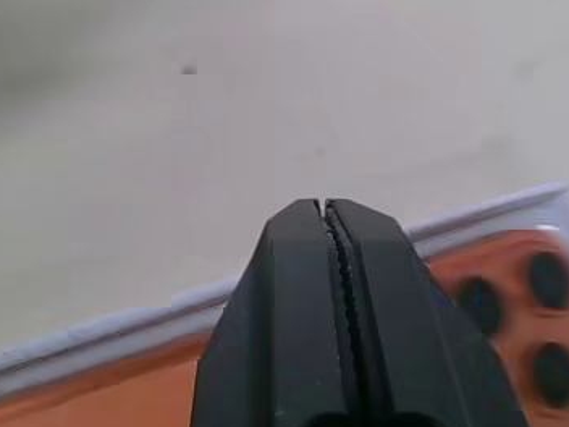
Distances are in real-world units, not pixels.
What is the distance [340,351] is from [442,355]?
0.010 metres

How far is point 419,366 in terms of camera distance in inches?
2.51

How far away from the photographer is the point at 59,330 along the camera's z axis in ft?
0.465

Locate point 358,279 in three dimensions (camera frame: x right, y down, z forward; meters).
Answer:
(0.008, 0.007, 0.073)

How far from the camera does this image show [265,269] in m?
0.074

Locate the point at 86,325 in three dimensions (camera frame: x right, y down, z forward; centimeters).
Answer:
(-4.4, 2.5, 14.3)

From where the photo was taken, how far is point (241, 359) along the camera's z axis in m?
0.065

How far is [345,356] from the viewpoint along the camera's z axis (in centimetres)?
6.7

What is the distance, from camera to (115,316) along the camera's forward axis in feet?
0.477

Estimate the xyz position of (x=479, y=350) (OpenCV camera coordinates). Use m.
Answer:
(0.020, 0.014, 0.068)

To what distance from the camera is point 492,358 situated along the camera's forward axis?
0.068m

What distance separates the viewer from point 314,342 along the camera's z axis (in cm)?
6.5

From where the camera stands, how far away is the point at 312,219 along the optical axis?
85mm
